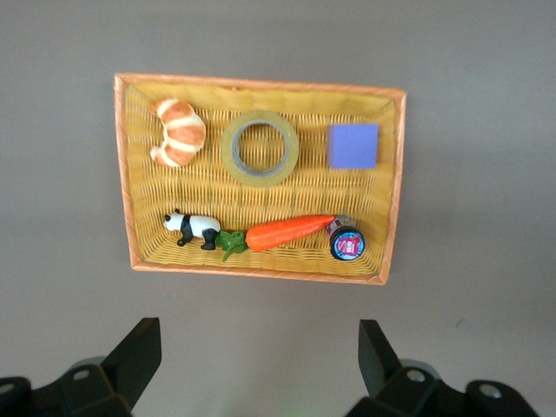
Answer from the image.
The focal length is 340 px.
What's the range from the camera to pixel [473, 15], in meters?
0.484 m from the camera.
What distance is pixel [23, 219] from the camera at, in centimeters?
Roughly 56.2 cm.
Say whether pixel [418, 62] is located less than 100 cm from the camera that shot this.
Yes
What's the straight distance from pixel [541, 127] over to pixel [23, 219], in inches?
The distance is about 33.6 in.
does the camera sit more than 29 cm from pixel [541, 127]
Yes
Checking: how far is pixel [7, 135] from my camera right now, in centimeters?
Looks like 53.1 cm.
